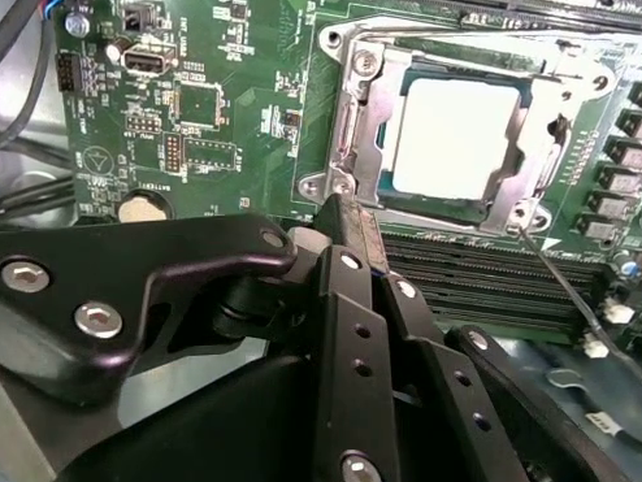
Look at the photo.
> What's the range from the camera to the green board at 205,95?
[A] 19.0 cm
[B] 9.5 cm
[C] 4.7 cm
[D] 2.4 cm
A
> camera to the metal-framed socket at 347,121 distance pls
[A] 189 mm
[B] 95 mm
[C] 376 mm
A
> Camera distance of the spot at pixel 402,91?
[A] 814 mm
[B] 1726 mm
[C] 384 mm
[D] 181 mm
D
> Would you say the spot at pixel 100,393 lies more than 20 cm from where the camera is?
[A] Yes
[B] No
B
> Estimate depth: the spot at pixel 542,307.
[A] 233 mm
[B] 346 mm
A
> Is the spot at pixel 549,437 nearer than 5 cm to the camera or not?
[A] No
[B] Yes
A
